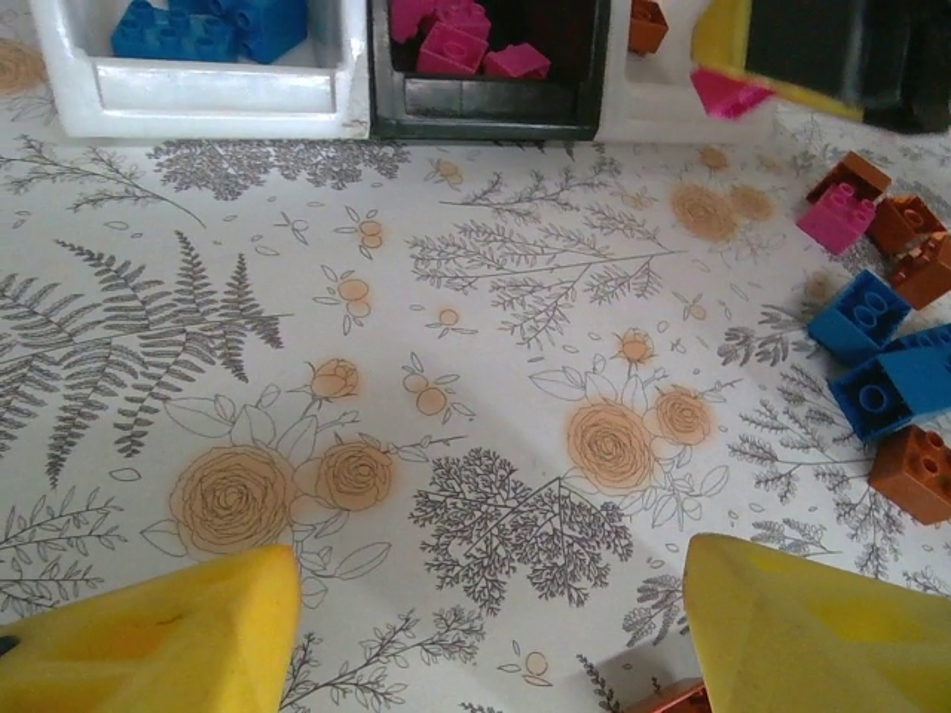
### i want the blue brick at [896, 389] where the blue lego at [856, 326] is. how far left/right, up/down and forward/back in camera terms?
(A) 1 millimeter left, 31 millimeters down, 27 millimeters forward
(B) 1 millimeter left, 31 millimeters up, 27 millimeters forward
(B)

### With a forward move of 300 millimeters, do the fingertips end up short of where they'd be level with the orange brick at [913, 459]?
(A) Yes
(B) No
(B)

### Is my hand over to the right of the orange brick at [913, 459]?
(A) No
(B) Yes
(A)

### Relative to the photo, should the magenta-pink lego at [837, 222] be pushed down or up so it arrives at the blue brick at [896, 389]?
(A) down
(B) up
(A)

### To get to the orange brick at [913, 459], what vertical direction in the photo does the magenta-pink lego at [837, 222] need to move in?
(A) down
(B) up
(A)

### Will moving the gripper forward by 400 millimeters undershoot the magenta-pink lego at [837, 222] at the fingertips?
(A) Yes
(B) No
(B)

